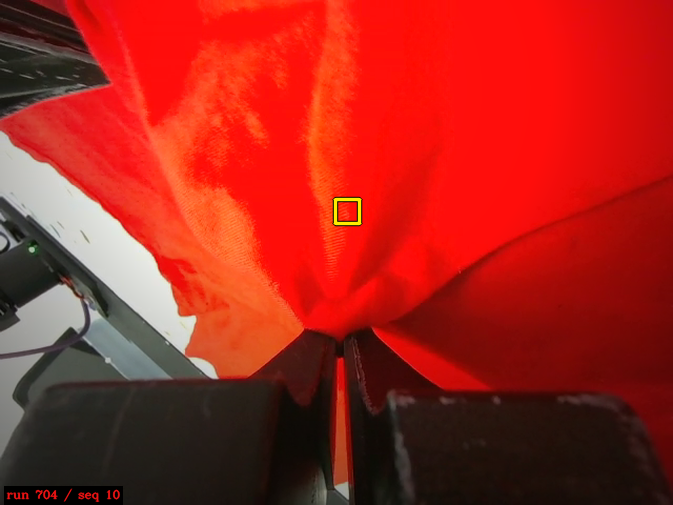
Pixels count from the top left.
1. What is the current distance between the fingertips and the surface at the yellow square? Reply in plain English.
0.059 m in a straight line.
